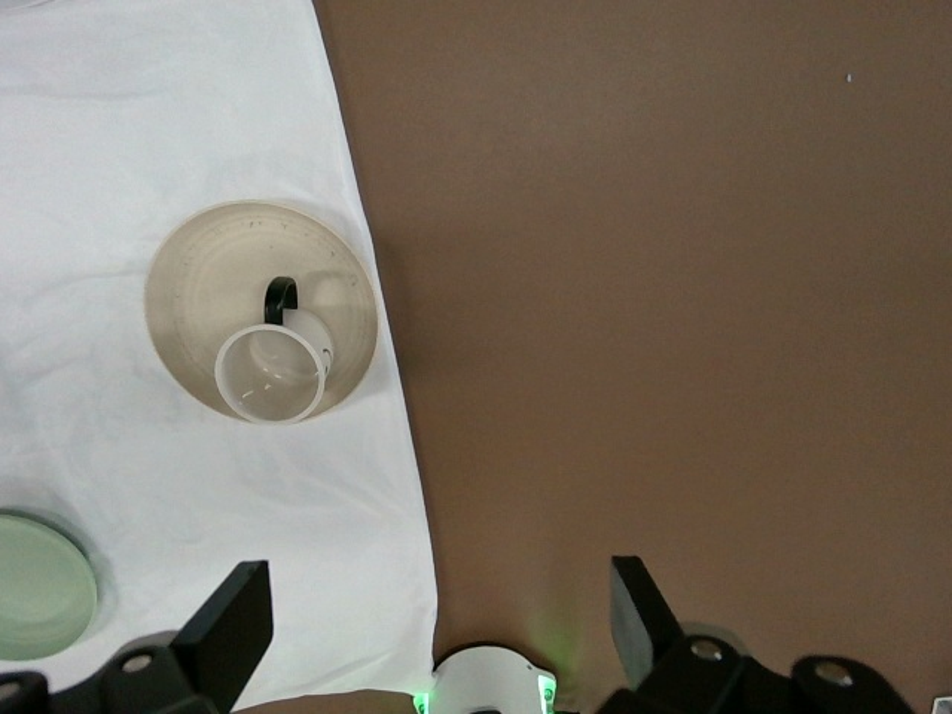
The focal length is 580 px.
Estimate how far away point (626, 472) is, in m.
0.66
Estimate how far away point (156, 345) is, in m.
0.57
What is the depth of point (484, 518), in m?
0.68
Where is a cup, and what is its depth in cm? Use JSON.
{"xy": [272, 365], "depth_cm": 59.2}
